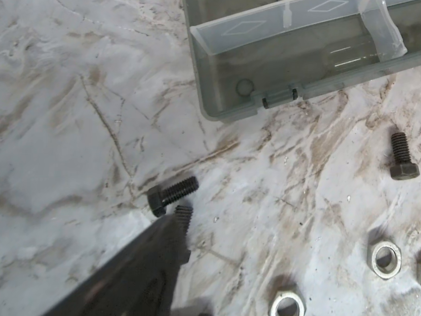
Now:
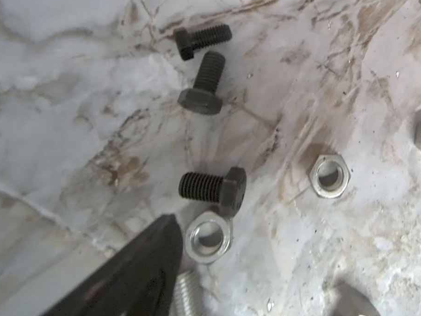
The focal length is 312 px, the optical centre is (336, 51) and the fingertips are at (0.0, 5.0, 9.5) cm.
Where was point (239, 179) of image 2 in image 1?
out of view
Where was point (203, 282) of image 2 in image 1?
out of view
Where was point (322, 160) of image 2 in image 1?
[279, 296]
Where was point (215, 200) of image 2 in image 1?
out of view
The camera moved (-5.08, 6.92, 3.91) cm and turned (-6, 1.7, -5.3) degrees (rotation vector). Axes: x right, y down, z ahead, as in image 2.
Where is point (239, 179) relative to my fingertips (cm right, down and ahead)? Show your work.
In image 1: out of view, so can't triangulate
Depth by eye ≈ 17.2 cm
Right of the camera ≈ -5.4 cm
Down from the camera ≈ 6.6 cm
Offset = (right, down, depth) − fingertips = (-5.4, 6.6, 17.2) − (0.0, 5.0, 9.5) = (-5.4, 1.6, 7.7) cm
Between the fingers? no
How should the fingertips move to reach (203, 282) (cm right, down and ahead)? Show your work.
In image 1: out of view, so can't triangulate
Depth by eye ≈ 17.4 cm
Right of the camera ≈ -7.4 cm
Down from the camera ≈ 12.1 cm
Offset = (right, down, depth) − fingertips = (-7.4, 12.1, 17.4) − (0.0, 5.0, 9.5) = (-7.4, 7.1, 7.9) cm
Between the fingers? no
